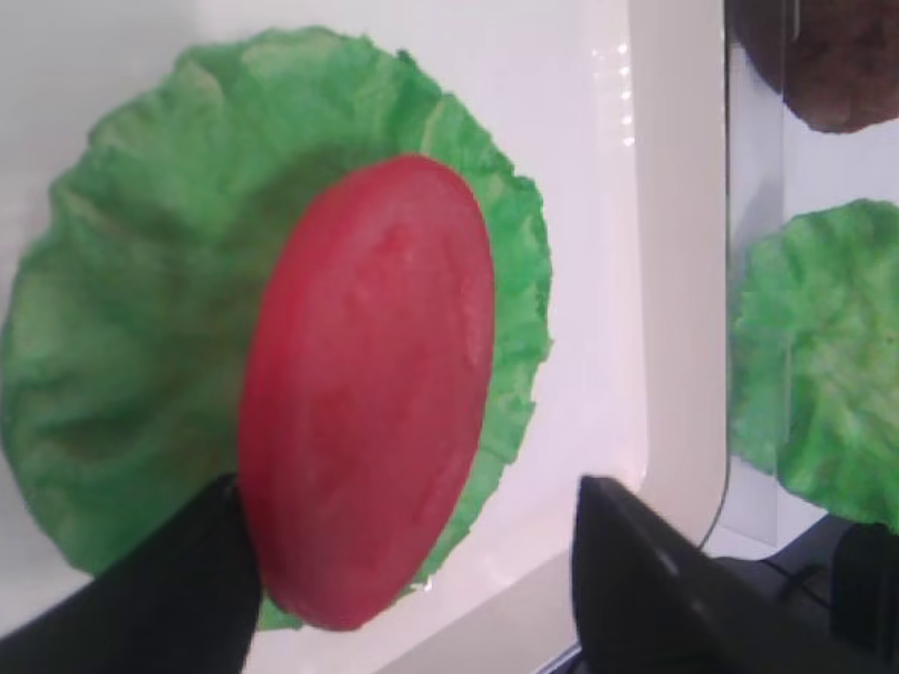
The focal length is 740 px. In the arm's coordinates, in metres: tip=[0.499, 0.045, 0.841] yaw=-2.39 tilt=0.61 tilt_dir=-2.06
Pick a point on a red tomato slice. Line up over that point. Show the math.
Red tomato slice: at (368, 397)
Where the gripper would land: (405, 494)
Gap right in the picture ≈ -0.008 m
Gap up in the picture ≈ 0.019 m
Picture right, in the arm's axes = (cos(yaw), sin(yaw)) = (cos(-2.39), sin(-2.39)) = (-0.731, -0.683)
Picture up, in the arm's axes = (-sin(yaw), cos(yaw)) = (0.683, -0.731)
Move = gap right · picture right + gap up · picture up = -0.008 · (-0.731, -0.683) + 0.019 · (0.683, -0.731) = (0.019, -0.008) m
Target = tip + move = (0.499, 0.045) + (0.019, -0.008) = (0.518, 0.037) m
Length of the move = √(0.019² + (-0.008)²) = 0.021 m
Lined up to begin with (within 0.02 m)? 0.021 ≥ 0.02, so no
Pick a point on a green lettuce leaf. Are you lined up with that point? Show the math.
Green lettuce leaf: at (108, 352)
Where the gripper would land: (405, 494)
Gap right in the picture ≈ -0.038 m
Gap up in the picture ≈ 0.023 m
Picture right, in the arm's axes = (cos(yaw), sin(yaw)) = (cos(-2.39), sin(-2.39)) = (-0.731, -0.683)
Picture up, in the arm's axes = (-sin(yaw), cos(yaw)) = (0.683, -0.731)
Move = gap right · picture right + gap up · picture up = -0.038 · (-0.731, -0.683) + 0.023 · (0.683, -0.731) = (0.043, 0.009) m
Target = tip + move = (0.499, 0.045) + (0.043, 0.009) = (0.542, 0.054) m
Length of the move = √(0.043² + 0.009²) = 0.044 m
Lined up (within 0.02 m)? 0.044 ≥ 0.02, so no
